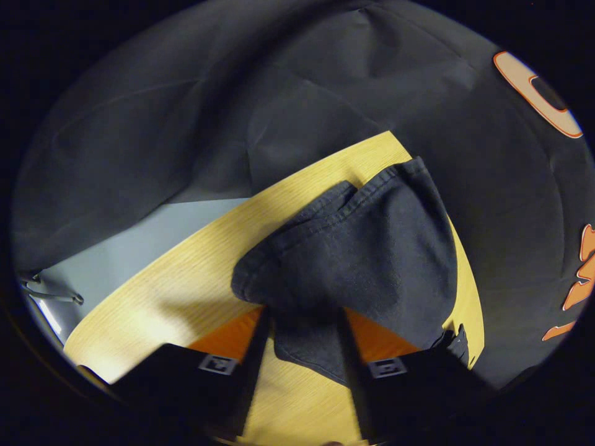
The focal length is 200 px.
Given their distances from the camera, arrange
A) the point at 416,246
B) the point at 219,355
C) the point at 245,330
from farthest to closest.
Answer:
the point at 416,246, the point at 245,330, the point at 219,355

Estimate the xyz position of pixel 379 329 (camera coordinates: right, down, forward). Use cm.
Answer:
(4.7, 7.0, 9.2)

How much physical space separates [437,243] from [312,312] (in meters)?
0.191

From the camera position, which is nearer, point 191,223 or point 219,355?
point 219,355

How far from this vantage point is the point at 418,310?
0.602 ft

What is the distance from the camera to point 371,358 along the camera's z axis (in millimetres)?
62

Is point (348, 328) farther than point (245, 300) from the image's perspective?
No

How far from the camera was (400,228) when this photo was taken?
0.184m

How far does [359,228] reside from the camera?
0.581ft

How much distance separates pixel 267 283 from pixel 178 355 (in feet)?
0.308

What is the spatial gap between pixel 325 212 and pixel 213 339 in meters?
0.138

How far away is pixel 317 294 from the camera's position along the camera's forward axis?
15.0cm

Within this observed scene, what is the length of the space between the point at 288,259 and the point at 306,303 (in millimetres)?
44

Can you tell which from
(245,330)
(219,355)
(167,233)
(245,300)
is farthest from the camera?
(167,233)

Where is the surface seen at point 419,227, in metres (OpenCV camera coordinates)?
(0.144, 0.006, 0.203)

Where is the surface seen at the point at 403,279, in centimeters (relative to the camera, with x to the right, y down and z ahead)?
(10.8, 6.6, 17.4)

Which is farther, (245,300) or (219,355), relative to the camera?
(245,300)

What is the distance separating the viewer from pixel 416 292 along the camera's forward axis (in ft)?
0.610

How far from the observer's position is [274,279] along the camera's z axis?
14.4 cm

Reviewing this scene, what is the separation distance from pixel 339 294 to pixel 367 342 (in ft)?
0.255

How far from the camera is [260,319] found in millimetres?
109

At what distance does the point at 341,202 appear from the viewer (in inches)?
7.10
